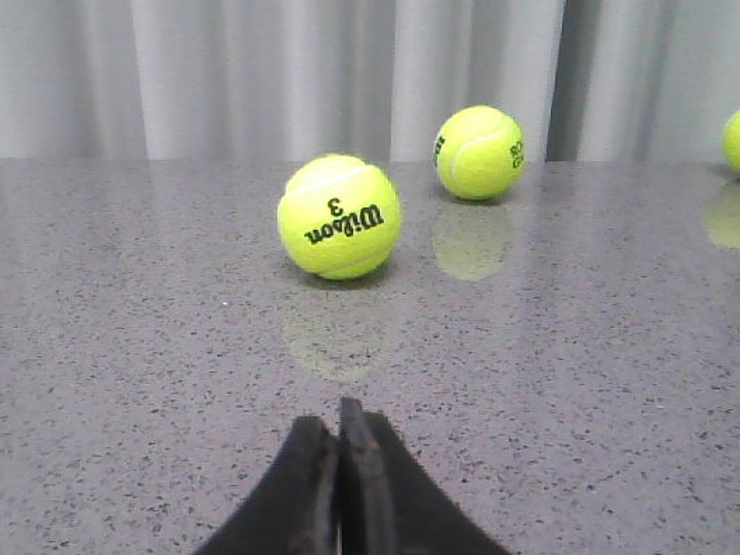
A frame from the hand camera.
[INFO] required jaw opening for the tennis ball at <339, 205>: 66 millimetres.
